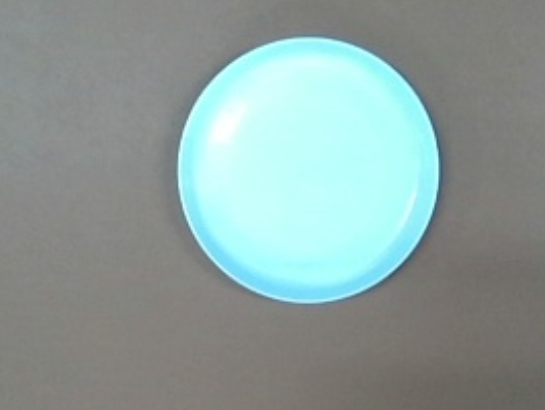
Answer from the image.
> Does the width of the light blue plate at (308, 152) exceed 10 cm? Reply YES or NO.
YES
